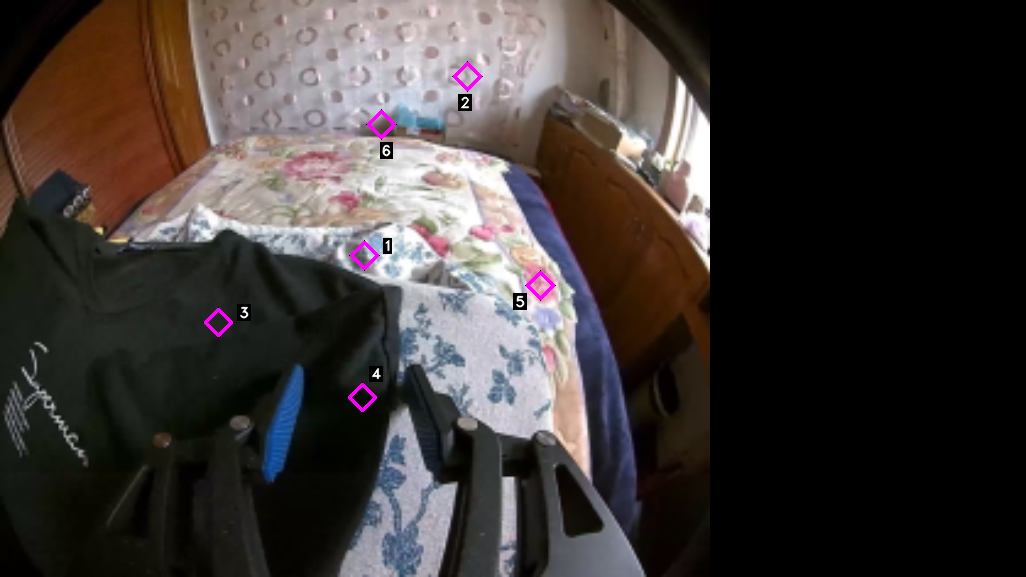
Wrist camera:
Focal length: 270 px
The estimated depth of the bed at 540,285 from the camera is 500mm.
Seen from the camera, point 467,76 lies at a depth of 1126mm.
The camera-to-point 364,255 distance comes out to 453mm.
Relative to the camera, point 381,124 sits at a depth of 1505mm.
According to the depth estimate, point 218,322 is 143mm from the camera.
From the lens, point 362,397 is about 113mm away.
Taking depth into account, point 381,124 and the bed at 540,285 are 1499mm apart.
